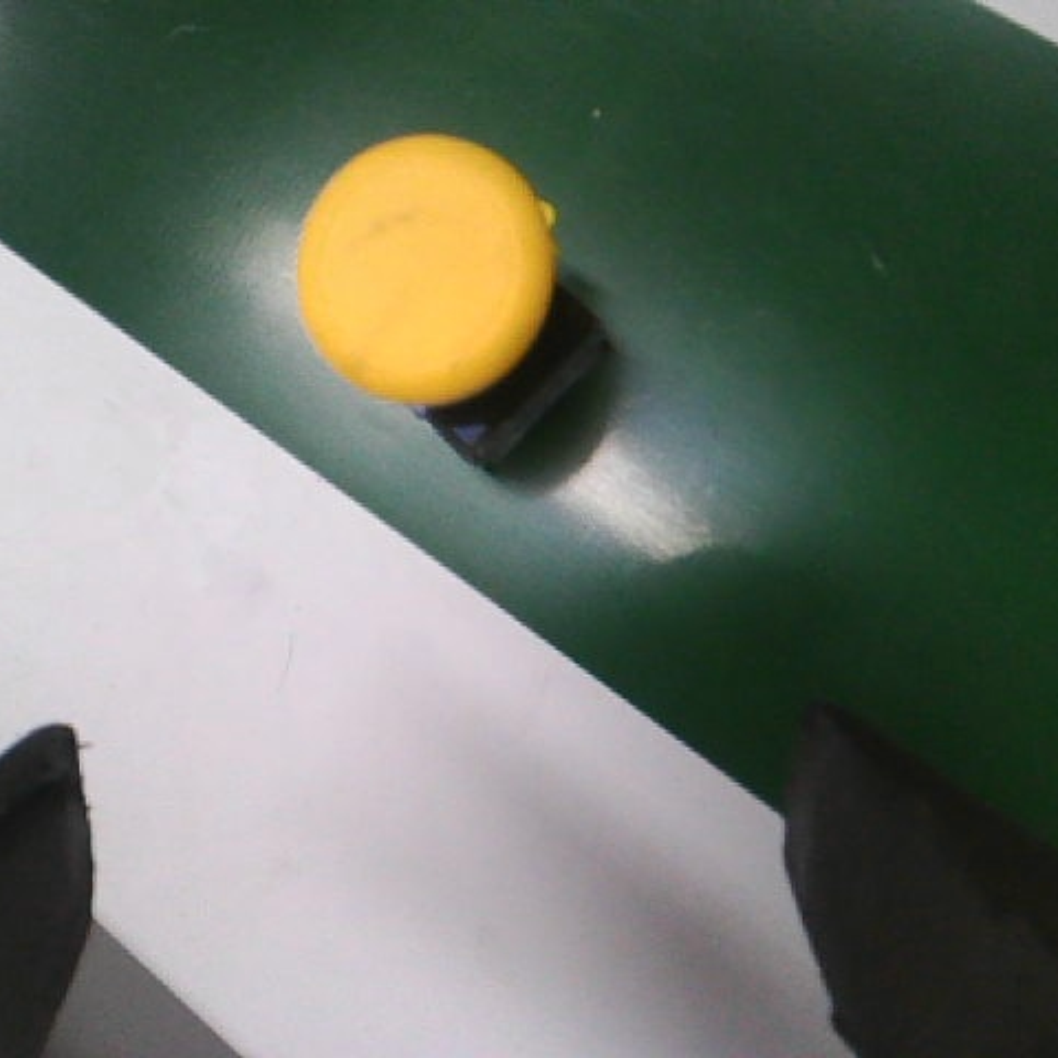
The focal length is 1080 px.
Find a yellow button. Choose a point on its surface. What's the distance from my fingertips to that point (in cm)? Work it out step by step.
Where the fingertips would meet: at (460, 801), depth ~ 11.7 cm
Yellow button: at (426, 258), depth ~ 15.0 cm
Forward = object depth - fingertip depth = 15.0 - 11.7 = 3.3 cm
Right of the fingertips ~ -0.4 cm
Down from the fingertips ~ -6.6 cm
Distance = sqrt(forward**2 + right**2 + down**2) = sqrt(3.3**2 + (-0.4)**2 + (-6.6)**2) = 7.4 cm
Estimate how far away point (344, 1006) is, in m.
0.292
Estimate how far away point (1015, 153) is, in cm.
20.9
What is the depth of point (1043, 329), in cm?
20.6
